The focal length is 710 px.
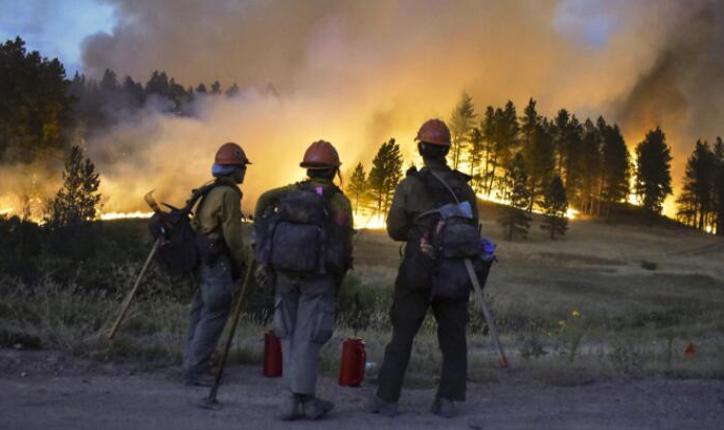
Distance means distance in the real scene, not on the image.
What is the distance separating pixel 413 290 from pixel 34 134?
220ft

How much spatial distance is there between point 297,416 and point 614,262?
61896mm

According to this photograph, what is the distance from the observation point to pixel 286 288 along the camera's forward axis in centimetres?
592

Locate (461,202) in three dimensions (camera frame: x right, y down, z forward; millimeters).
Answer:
(852, -107, 6019)

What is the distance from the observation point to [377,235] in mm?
64120

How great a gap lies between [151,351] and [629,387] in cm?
489

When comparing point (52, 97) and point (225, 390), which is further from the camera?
point (52, 97)

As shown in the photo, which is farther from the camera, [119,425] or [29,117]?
[29,117]

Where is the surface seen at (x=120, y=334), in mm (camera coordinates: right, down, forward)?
(-2694, 1333, 7872)

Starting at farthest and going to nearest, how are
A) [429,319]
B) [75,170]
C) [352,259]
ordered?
[75,170]
[429,319]
[352,259]

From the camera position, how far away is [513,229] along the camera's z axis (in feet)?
234

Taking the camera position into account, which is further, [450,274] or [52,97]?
[52,97]

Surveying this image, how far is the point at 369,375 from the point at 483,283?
2.10 meters

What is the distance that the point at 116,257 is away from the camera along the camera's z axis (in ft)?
58.5

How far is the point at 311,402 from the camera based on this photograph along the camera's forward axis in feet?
18.6

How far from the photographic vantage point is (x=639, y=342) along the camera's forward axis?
1431 centimetres

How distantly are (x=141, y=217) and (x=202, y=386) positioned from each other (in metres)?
58.7

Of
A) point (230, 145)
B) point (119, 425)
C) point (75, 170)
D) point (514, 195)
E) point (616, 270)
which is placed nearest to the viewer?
point (119, 425)

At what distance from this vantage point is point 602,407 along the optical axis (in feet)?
20.9

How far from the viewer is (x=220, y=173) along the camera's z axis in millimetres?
7029

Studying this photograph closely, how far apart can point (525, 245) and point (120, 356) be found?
63812 millimetres

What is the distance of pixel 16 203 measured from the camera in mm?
60793

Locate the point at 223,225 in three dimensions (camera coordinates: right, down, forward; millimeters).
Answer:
(-1345, 102, 6847)
